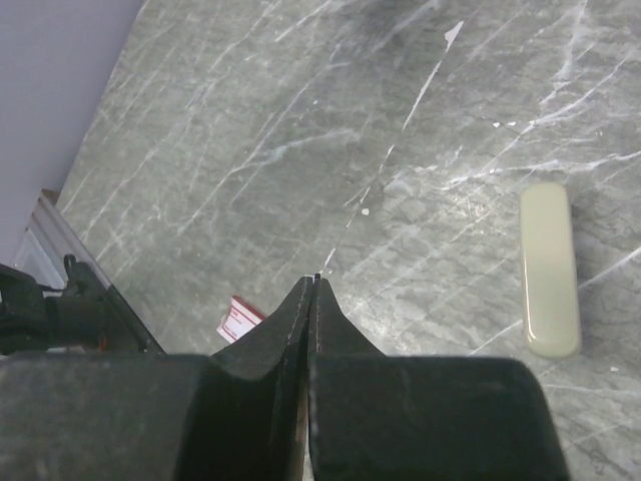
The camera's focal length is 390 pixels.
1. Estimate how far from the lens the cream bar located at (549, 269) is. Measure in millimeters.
222 mm
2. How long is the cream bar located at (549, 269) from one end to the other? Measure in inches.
4.0 in
